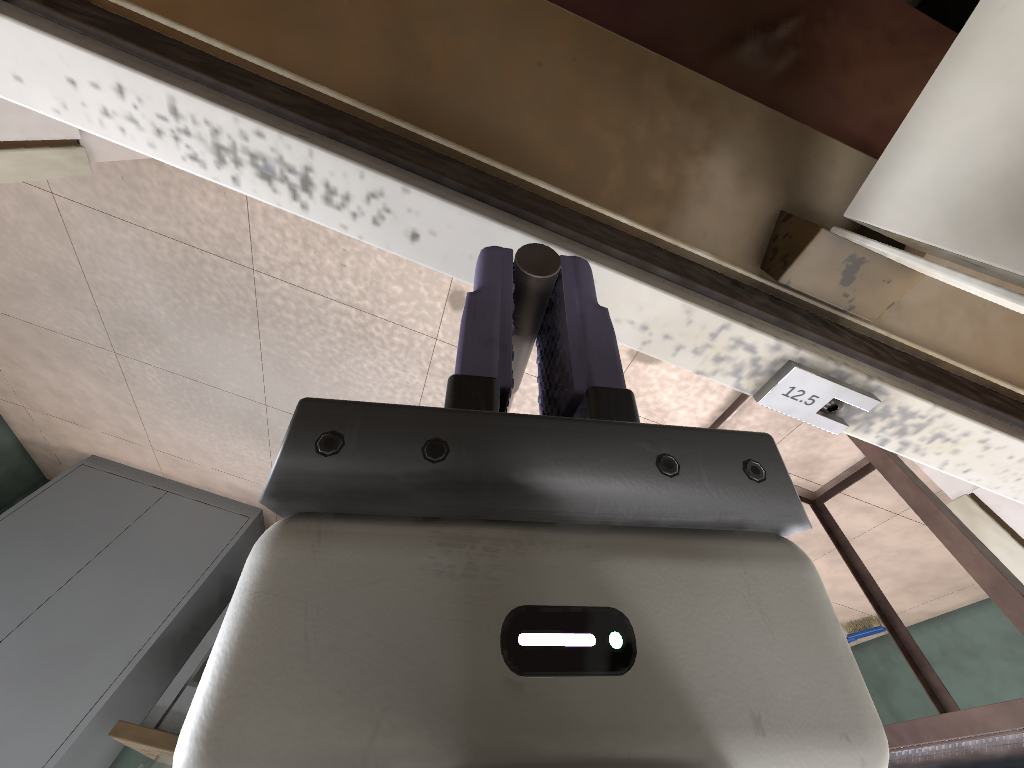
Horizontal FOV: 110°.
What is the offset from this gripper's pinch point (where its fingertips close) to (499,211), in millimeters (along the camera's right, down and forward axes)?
(-12, -67, 78)

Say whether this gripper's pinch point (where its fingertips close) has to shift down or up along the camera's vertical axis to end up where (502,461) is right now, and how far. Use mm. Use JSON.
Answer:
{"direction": "down", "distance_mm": 45}

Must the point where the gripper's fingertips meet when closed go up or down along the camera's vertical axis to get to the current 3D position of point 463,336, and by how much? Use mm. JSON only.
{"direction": "down", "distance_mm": 19}

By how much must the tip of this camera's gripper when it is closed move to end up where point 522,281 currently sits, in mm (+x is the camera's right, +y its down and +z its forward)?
(-2, 0, -20)

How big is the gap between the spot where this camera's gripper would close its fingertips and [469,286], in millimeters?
974

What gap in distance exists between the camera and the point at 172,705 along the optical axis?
126.8 centimetres

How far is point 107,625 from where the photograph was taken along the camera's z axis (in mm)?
1440

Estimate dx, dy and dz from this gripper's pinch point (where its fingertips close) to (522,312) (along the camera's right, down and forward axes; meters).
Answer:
(-0.002, 0.007, -0.009)

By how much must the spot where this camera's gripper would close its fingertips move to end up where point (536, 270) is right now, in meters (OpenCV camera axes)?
(0.002, -0.002, -0.023)

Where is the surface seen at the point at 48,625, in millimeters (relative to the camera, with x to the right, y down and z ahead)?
(-1781, 928, 1388)

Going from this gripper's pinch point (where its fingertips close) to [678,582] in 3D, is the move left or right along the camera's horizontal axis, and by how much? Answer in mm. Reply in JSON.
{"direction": "right", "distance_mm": 21}

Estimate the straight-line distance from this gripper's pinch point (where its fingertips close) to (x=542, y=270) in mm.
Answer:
23

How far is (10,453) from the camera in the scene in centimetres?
188.4

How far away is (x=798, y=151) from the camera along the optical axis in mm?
270

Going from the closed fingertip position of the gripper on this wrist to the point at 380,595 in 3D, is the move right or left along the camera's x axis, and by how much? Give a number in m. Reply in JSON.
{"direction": "left", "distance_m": 0.023}

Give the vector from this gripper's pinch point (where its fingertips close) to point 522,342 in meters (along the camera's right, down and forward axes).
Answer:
(-0.001, 0.016, 0.006)

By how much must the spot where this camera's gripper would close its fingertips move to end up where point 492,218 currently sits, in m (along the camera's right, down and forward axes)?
(-0.015, -0.056, 0.062)

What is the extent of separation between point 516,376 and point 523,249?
2.45 inches
